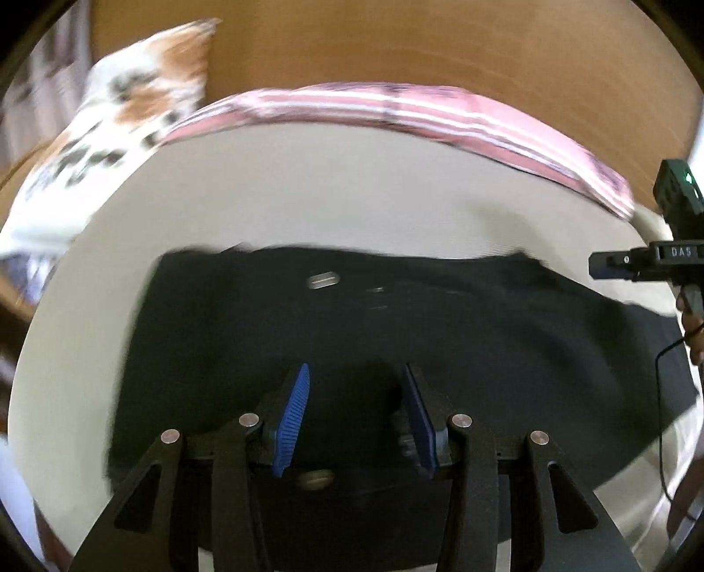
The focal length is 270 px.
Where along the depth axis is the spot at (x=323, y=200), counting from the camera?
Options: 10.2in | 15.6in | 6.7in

10.2in

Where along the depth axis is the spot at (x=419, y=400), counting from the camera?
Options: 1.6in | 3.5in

3.5in

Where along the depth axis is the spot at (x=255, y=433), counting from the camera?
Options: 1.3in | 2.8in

2.8in

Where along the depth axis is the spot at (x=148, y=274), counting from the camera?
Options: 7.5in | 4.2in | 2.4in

7.5in

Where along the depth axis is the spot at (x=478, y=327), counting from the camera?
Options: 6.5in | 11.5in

6.5in

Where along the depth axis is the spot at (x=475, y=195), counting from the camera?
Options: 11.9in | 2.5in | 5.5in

11.9in

